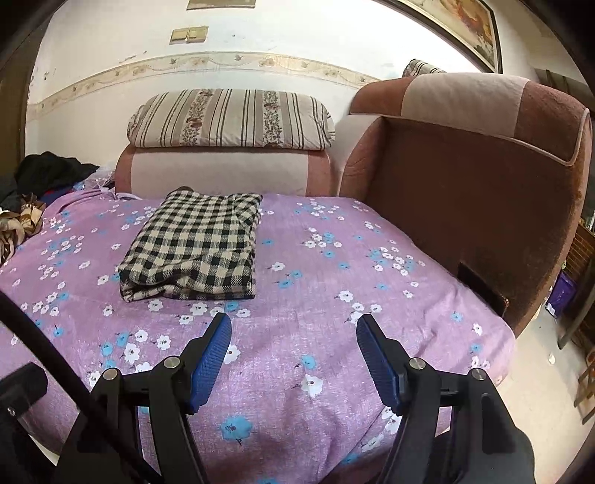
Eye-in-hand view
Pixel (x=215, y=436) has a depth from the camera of 14 cm.
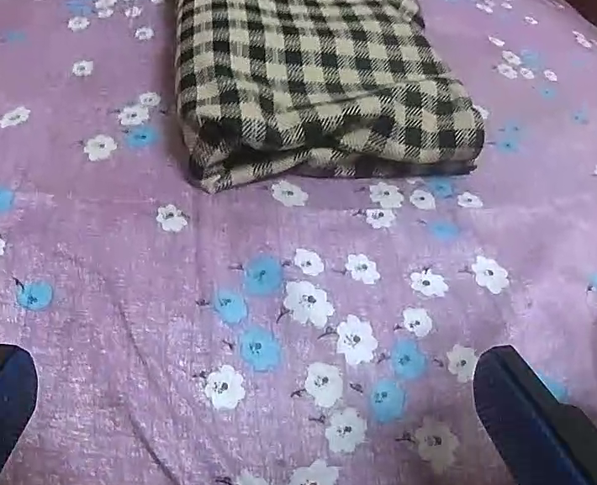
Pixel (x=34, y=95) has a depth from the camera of 36 cm.
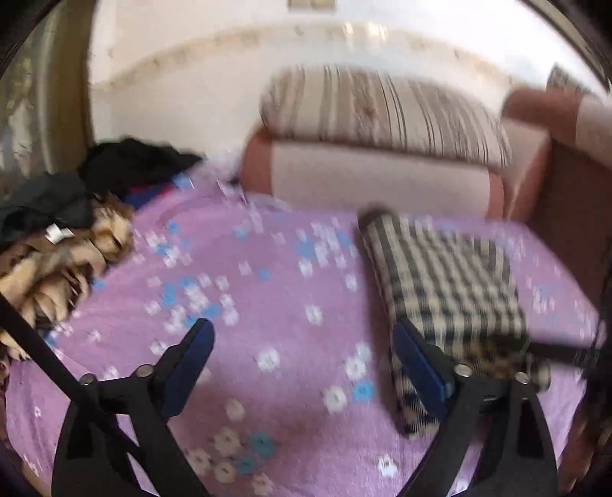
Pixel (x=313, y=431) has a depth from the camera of 18 cm.
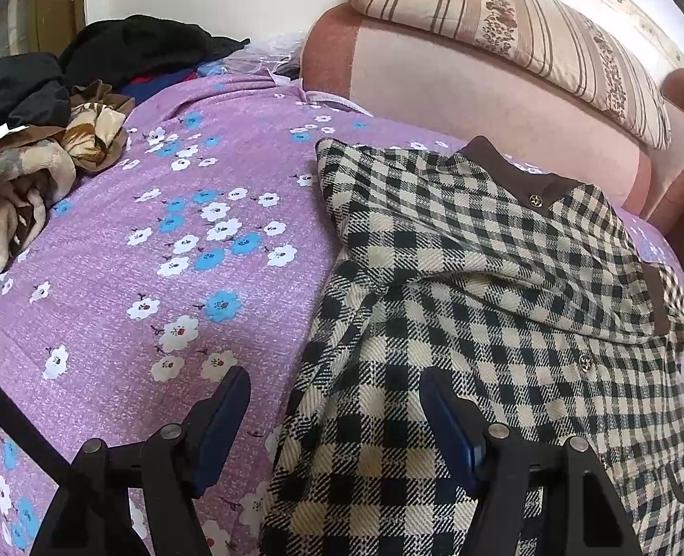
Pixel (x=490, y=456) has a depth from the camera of 6 cm.
